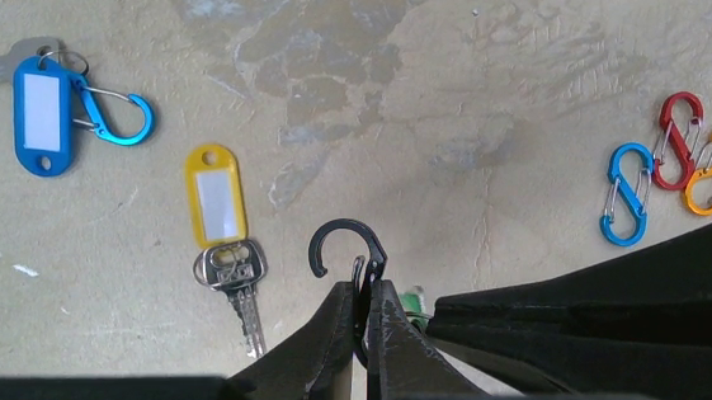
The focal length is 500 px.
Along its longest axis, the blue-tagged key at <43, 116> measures 4.7 cm.
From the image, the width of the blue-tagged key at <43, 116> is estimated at 2.2 cm.
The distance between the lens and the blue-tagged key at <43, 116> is 19.9 cm.
